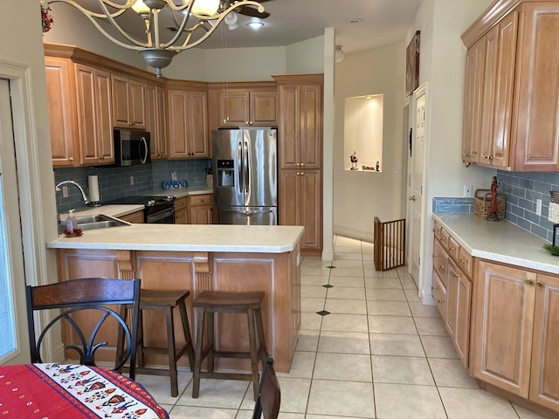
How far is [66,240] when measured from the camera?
120 inches

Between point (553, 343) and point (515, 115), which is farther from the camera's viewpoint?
point (515, 115)

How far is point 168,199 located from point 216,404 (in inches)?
124

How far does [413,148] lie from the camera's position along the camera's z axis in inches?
201

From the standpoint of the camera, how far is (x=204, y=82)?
6.28m

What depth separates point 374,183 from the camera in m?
7.12

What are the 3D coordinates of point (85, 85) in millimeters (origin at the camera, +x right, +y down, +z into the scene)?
(-1842, -1171, 4258)

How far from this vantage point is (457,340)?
307 cm

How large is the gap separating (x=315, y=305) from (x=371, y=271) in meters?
1.41

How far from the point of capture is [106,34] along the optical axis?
2.22m

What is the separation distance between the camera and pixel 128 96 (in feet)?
16.7

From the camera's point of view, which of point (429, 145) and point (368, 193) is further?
point (368, 193)

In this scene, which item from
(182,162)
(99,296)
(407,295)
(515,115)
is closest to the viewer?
(99,296)

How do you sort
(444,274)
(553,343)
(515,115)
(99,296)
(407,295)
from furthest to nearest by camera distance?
(407,295)
(444,274)
(515,115)
(553,343)
(99,296)

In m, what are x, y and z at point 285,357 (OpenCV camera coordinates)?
(0.04, 1.00, 3.03)

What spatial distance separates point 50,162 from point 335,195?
17.6ft

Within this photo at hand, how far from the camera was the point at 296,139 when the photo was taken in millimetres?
5973

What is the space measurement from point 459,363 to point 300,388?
3.87 ft

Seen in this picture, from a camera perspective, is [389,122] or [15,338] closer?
[15,338]

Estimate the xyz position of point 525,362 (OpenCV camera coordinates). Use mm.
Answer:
(1346, 839, 2459)

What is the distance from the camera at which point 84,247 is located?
3.00m

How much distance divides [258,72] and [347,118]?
1763 millimetres

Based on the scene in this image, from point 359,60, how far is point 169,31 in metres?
3.02
